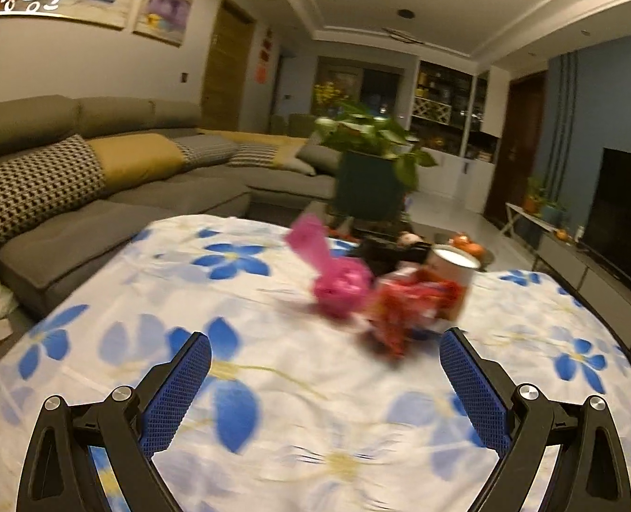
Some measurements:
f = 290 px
Could you tell me how far apart the red crumpled wrapper located at [405, 309] and the paper cup located at [454, 276] really are?
3.0in or so.
Distance between the flowered cloth located at [282, 407] and the spot at pixel [424, 19] please
It's about 176.0in.
What is the depth value of the flowered cloth located at [282, 407]?
I'd estimate 6.9in.
i need the depth for the paper cup located at [454, 276]
That's 10.4in.
What is the depth value of the spot at pixel [406, 101]?
The depth is 170.3in.
Which has the lower depth value, the red crumpled wrapper located at [405, 309] or the spot at pixel [412, 39]?
Closer: the red crumpled wrapper located at [405, 309]
distance the spot at pixel [179, 143] and the spot at pixel [412, 39]
That's roughly 126.4in.
